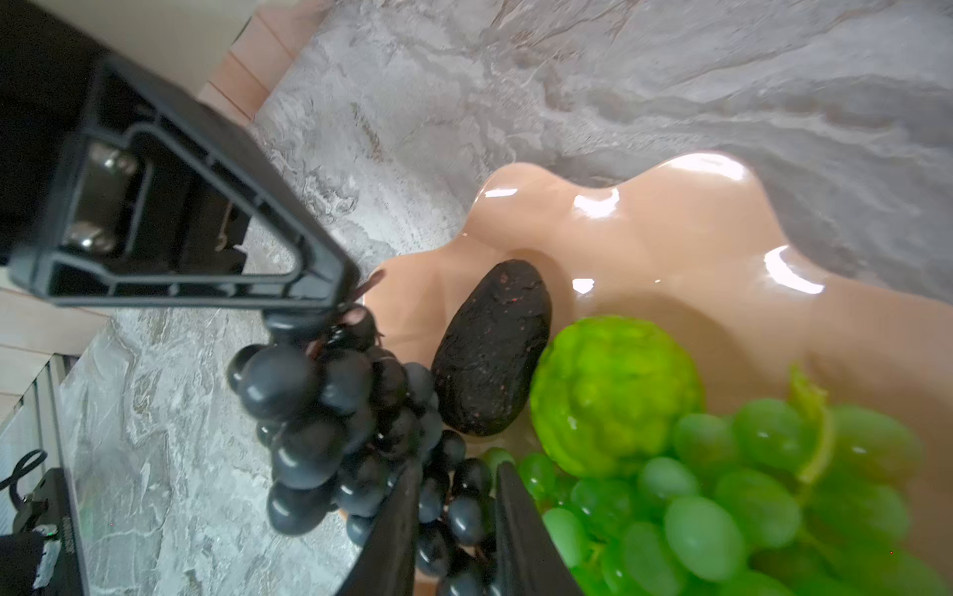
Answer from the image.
- To get to the black avocado @ column 493, row 345, must the peach-pink fruit bowl @ column 670, row 227 move right or left in the picture?
- Left.
- So if the bright green knobbly fruit @ column 613, row 398 were to go to where the peach-pink fruit bowl @ column 670, row 227 is, what's that move in the camera's left/right, up/down and forward/back?
- Right: 46 millimetres, up: 65 millimetres, forward: 37 millimetres.
- Down or up in the picture: which way must the black avocado @ column 493, row 345 go to end up at the peach-pink fruit bowl @ column 670, row 227?
- Up.
- Is the bright green knobbly fruit @ column 613, row 398 wider than a width of 50 millimetres? (Y/N)
- Y.
